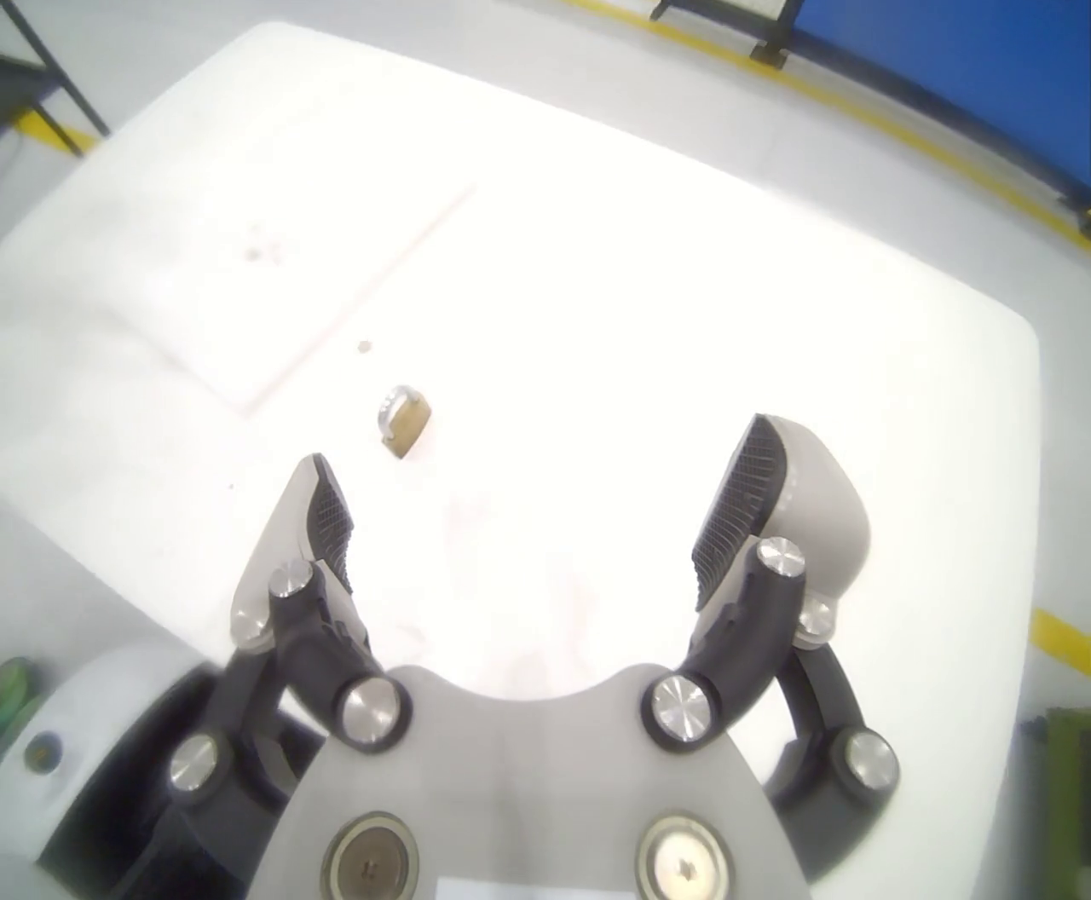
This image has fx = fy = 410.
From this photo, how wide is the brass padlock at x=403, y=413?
3.4 cm

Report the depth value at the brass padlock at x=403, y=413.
28.4 cm

